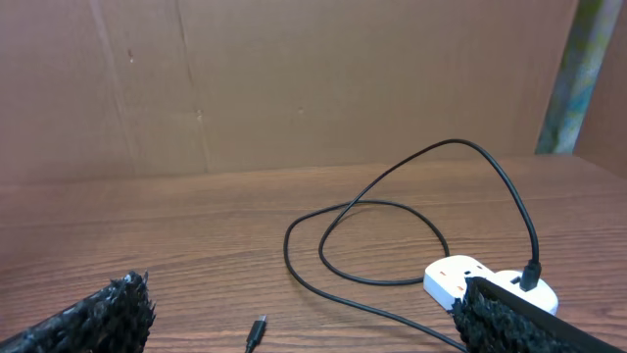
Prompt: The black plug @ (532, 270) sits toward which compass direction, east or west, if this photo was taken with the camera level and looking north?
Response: east

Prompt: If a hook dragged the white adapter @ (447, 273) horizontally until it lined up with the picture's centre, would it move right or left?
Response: left

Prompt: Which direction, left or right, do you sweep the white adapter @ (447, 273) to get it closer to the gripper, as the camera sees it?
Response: left

